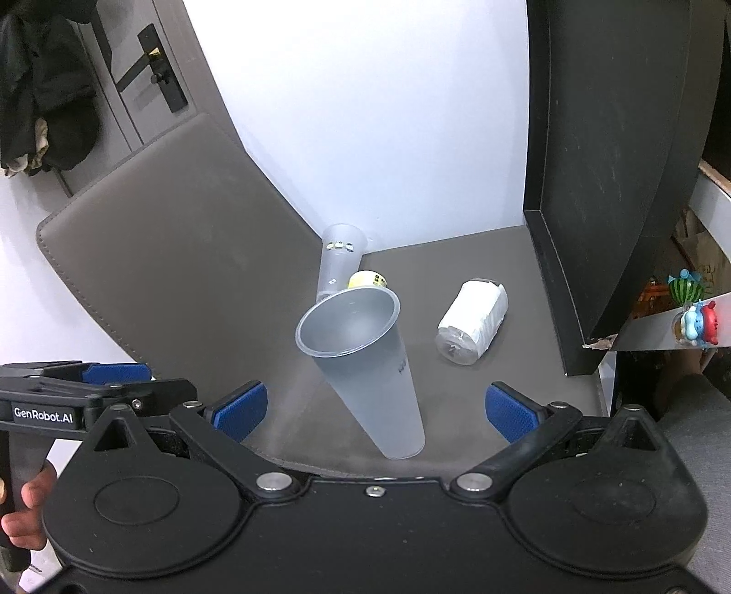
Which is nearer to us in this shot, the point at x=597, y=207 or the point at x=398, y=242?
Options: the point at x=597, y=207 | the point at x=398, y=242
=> the point at x=597, y=207
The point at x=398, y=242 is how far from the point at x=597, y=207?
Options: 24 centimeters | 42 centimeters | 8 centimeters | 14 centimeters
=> 42 centimeters
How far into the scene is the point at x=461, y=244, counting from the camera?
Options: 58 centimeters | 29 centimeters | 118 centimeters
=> 58 centimeters
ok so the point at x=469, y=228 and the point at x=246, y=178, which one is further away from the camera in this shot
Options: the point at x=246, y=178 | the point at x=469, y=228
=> the point at x=469, y=228
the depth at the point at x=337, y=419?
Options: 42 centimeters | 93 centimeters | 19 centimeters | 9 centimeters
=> 42 centimeters
